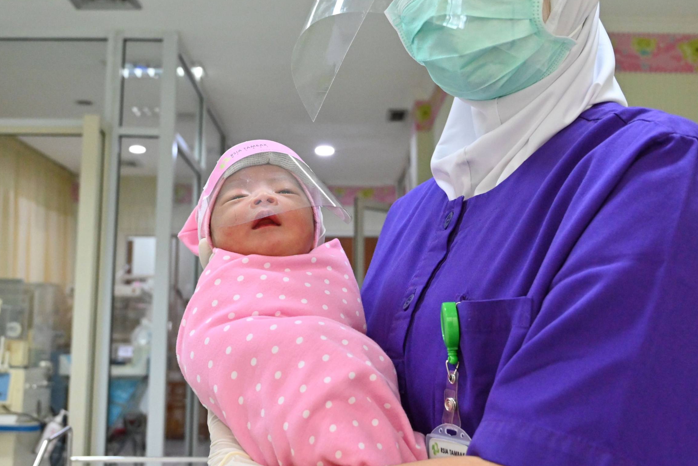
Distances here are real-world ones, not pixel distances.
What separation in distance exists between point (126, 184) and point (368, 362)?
154 inches

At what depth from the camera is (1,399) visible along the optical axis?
12.6ft

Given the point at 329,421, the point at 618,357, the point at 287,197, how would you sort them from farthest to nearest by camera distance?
the point at 287,197 > the point at 329,421 > the point at 618,357

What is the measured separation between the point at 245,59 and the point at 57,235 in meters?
1.51

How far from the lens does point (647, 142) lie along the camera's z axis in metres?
0.61

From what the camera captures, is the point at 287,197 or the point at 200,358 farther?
the point at 287,197

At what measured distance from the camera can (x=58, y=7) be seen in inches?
163

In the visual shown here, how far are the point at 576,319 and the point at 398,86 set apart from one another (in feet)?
8.90

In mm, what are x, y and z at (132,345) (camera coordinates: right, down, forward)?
(-1206, 627, 4335)

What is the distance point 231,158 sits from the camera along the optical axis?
1.01m

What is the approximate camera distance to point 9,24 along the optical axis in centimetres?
437

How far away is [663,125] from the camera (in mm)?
631

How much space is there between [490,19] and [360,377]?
14.8 inches

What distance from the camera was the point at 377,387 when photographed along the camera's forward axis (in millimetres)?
720

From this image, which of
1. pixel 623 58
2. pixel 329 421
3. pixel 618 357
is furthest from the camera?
pixel 623 58

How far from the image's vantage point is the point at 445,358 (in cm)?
74

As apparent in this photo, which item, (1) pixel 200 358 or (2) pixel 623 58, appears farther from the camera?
(2) pixel 623 58

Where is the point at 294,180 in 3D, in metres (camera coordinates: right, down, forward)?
(-0.07, -0.07, 1.00)

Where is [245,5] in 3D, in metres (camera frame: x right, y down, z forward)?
(-0.54, -1.19, 4.01)

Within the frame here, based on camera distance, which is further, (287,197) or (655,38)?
(655,38)

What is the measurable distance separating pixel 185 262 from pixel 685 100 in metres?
2.84

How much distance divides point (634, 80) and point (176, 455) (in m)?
3.29

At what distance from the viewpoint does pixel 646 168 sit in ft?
1.98
